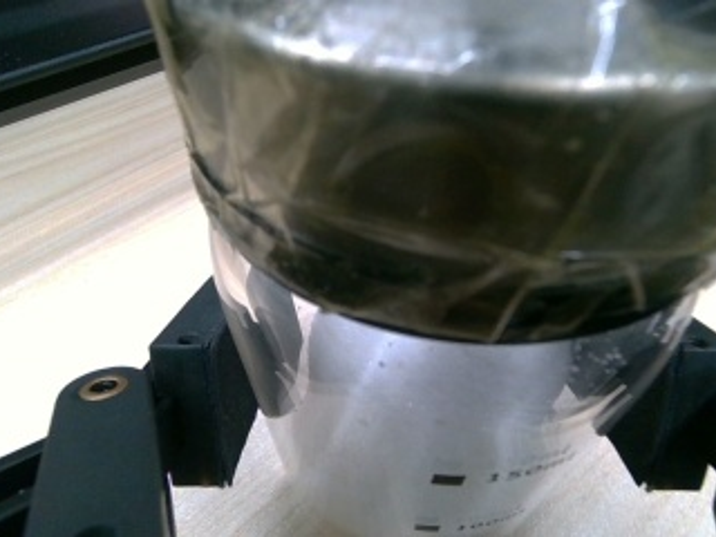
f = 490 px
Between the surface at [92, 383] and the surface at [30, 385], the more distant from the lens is the surface at [30, 385].
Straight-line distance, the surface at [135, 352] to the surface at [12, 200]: 107 millimetres.
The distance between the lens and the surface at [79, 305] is 169 millimetres.
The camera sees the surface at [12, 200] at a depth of 208 millimetres.
